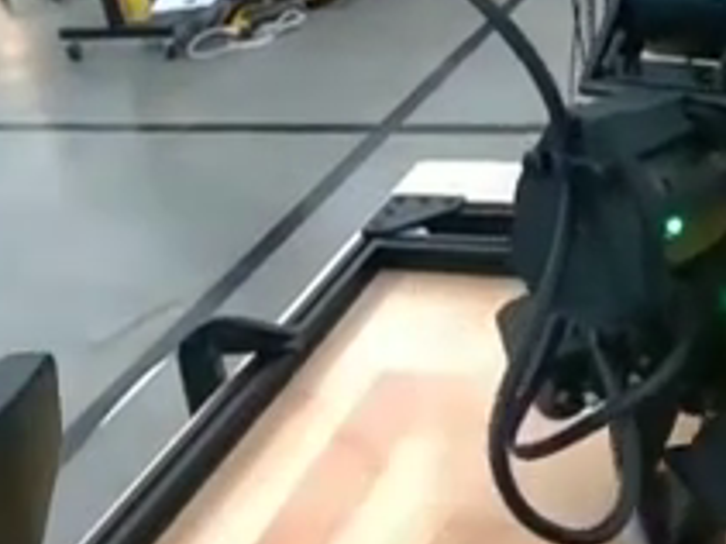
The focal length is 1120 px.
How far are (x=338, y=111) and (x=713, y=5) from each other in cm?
319.0

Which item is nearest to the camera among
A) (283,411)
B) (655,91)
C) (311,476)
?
(655,91)

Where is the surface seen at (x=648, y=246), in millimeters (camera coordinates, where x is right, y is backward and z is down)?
(94, -375, -9)

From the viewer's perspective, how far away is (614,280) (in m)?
0.388

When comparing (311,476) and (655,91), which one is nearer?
(655,91)

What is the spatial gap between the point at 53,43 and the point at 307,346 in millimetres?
4518

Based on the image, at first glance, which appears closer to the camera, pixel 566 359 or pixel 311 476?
pixel 566 359

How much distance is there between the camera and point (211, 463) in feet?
2.086

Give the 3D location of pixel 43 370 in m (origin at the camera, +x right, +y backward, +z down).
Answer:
(-0.029, -0.102, 0.009)

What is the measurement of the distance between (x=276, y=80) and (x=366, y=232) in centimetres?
318.8

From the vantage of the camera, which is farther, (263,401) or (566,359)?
(263,401)

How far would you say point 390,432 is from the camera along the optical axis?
2.101 ft

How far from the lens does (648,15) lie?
0.420 m

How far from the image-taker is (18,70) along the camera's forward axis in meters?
4.605

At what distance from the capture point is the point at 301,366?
0.713 metres

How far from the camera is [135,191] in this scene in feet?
10.860

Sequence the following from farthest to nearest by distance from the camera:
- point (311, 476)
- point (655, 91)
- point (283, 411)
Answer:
point (283, 411) > point (311, 476) > point (655, 91)

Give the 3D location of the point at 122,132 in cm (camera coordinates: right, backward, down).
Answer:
(-82.4, -375.1, -47.6)

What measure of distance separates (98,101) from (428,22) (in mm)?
1278

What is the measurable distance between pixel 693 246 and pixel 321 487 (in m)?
0.289

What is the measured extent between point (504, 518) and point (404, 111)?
2959 mm

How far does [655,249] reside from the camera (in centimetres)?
37.4

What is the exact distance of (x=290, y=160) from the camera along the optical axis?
3283 mm
